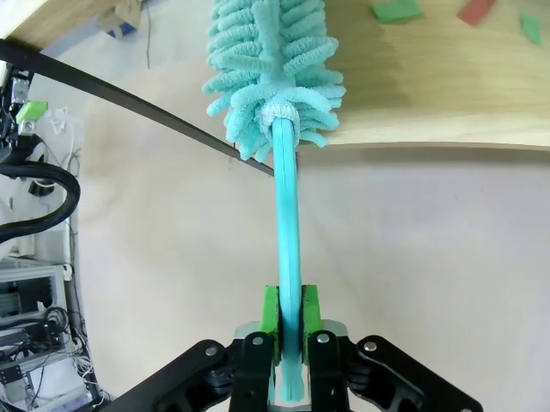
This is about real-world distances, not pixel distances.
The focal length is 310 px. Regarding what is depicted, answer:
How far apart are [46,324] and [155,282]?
192.2 cm

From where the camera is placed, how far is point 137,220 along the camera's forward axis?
47.9cm

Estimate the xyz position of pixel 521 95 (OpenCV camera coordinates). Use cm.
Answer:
(17.7, -8.2, 15.3)

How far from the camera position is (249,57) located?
0.442 ft

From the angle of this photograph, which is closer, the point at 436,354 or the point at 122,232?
the point at 436,354

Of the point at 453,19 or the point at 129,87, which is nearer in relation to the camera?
the point at 453,19

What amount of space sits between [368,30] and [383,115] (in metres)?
0.070

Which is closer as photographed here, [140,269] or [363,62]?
[363,62]

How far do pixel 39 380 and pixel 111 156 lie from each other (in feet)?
6.447

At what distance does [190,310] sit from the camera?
439 millimetres

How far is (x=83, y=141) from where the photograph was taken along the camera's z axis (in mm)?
540

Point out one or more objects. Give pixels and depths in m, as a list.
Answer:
- soft teal duster (276, 51): 0.135 m

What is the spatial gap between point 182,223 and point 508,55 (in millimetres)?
432

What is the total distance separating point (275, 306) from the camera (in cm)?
12.4

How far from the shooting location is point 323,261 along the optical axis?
367mm

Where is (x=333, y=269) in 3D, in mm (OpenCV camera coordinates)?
(81, 65, 363)

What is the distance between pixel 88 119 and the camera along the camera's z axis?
21.09 inches

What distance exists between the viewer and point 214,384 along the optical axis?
0.093 m
